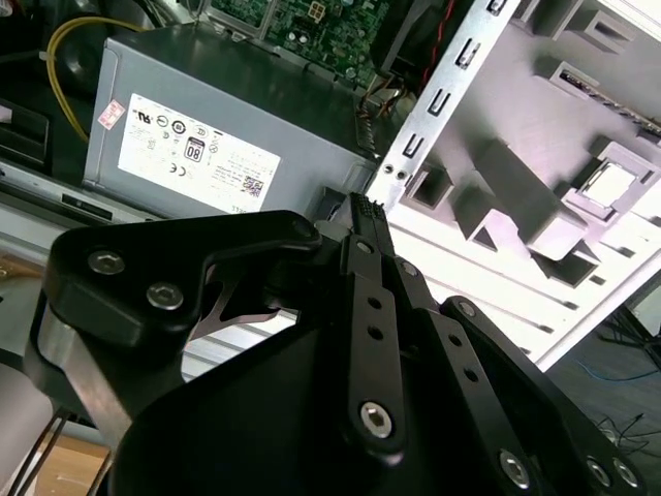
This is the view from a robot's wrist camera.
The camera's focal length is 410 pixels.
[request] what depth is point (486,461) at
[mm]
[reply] Approx. 63mm.
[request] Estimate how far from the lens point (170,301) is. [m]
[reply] Approx. 0.074m.
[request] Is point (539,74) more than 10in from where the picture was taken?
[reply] Yes.
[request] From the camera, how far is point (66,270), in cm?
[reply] Approx. 7.0cm.
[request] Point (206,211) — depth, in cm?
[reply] Approx. 22.8cm.
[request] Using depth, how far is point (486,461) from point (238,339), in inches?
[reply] Approx. 18.1in.
